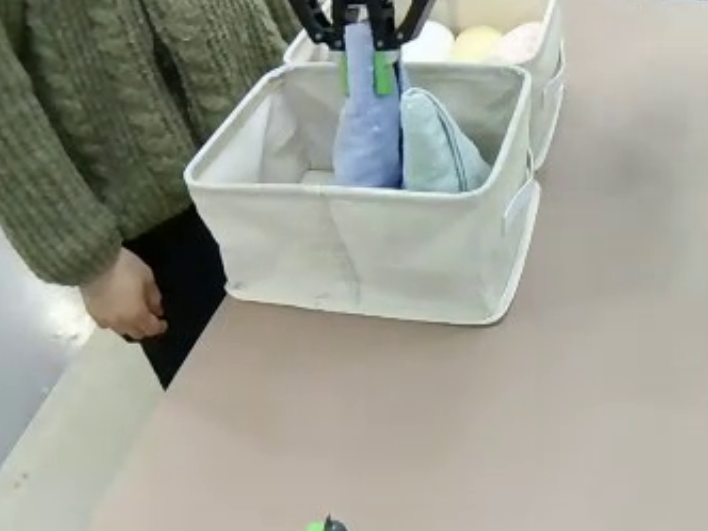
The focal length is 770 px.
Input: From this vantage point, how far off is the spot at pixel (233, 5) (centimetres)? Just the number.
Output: 87.7
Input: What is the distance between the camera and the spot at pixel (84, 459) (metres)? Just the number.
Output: 1.784
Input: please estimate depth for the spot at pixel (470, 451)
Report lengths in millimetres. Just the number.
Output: 572
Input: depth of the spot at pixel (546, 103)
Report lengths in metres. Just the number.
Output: 0.818
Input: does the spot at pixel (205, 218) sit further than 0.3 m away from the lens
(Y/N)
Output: Y
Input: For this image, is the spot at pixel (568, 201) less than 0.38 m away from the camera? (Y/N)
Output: N
